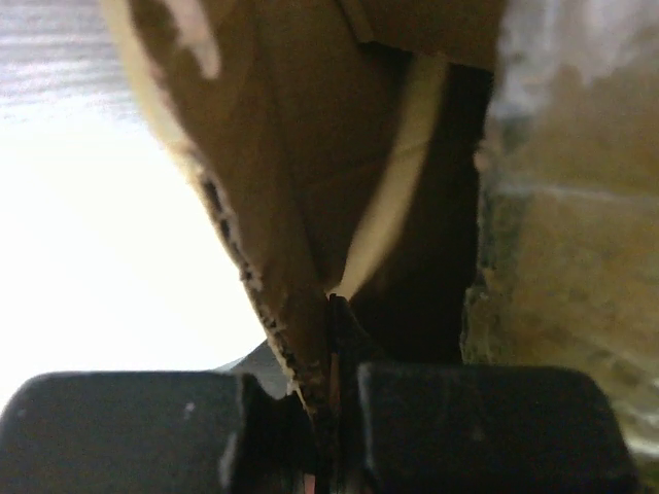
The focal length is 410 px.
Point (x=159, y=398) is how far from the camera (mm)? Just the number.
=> 32
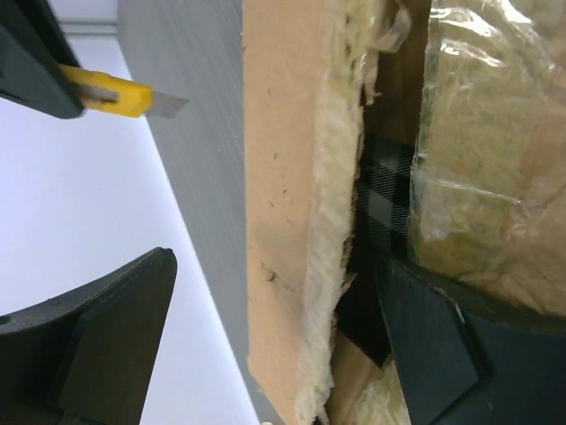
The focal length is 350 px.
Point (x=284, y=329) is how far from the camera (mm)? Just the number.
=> 175
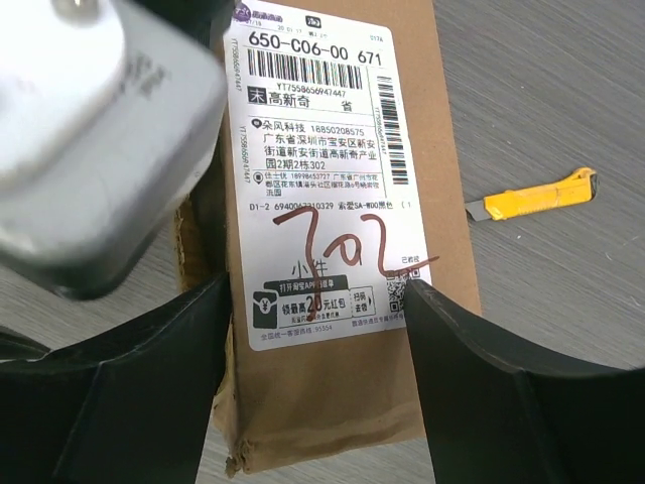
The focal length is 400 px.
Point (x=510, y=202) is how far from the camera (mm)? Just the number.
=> 349
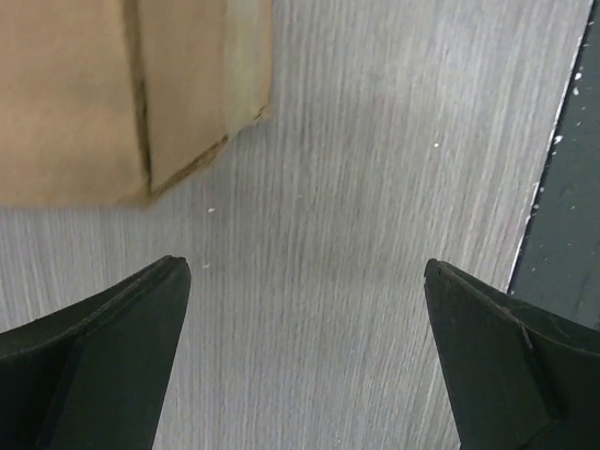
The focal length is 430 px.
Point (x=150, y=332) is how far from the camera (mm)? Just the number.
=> 116
